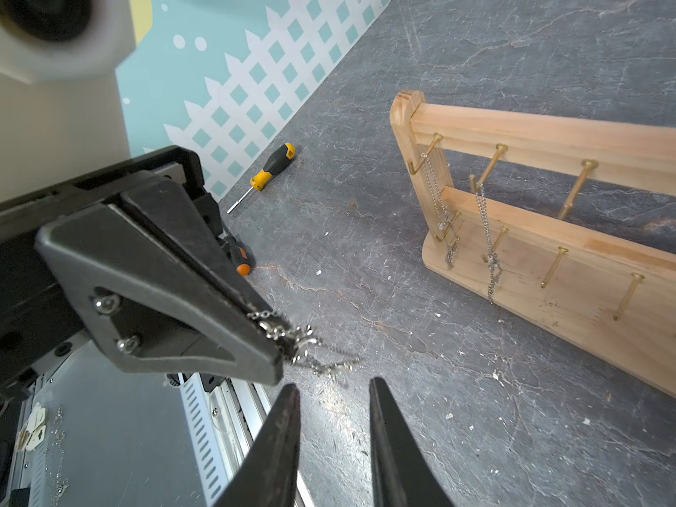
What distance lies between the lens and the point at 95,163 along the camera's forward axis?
0.11 m

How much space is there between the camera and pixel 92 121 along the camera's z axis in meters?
0.10

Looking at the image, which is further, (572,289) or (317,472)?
(317,472)

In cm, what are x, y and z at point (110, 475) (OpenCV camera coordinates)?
(-35.9, 32.6, 44.6)

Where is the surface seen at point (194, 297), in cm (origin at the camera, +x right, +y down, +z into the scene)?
(-4.5, 1.3, 8.8)

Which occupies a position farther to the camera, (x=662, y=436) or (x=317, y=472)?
(x=317, y=472)

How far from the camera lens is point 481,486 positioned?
9.57 inches

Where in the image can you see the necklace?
[297, 341]

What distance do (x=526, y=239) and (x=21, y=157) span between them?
290 millimetres

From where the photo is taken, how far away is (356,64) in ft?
1.92

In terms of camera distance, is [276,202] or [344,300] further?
[276,202]

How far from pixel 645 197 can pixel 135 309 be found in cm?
40.0

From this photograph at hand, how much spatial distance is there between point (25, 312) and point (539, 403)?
32.9cm

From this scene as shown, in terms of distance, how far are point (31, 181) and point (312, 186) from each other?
1.346 ft

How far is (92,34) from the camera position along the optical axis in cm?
7.4

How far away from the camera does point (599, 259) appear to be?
0.641 feet

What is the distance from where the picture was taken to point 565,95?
0.34m

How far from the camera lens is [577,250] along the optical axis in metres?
0.20
